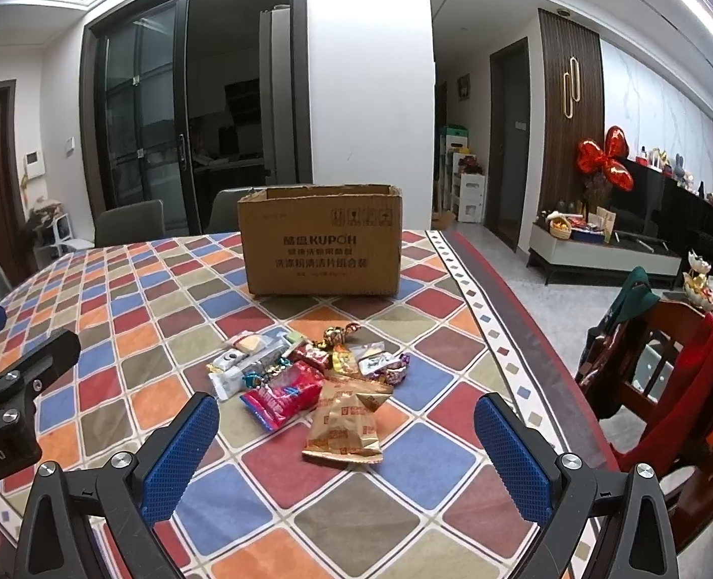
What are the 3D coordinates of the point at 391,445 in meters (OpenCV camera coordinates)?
(0.031, 0.132, 0.240)

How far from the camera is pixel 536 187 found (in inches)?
85.72

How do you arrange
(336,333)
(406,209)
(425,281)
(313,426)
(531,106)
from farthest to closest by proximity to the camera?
(531,106) > (406,209) > (425,281) > (336,333) > (313,426)

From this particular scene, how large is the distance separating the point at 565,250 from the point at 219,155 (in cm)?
376.9

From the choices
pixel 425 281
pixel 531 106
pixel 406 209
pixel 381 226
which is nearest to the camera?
pixel 381 226

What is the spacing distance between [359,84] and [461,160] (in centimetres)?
265.6

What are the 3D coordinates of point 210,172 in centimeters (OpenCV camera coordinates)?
(-170.4, -139.8, 318.0)

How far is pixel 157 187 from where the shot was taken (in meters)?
1.55

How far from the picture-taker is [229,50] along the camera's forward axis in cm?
264.9

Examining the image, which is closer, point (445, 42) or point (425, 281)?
point (425, 281)

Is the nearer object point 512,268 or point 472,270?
point 472,270

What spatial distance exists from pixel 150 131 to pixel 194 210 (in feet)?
1.99

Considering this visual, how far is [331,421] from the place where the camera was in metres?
0.23

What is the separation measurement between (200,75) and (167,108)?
228.3 cm

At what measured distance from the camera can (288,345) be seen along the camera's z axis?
0.34 metres

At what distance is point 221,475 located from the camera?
0.671 feet

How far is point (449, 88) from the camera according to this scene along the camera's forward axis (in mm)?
3989

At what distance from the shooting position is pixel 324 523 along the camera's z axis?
175 mm

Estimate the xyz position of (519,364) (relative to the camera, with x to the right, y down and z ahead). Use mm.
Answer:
(191, 85, 322)

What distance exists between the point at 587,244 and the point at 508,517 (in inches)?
95.59

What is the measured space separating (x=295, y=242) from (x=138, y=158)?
1781mm

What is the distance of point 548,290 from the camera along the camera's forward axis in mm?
2016

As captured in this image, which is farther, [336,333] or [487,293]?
[487,293]
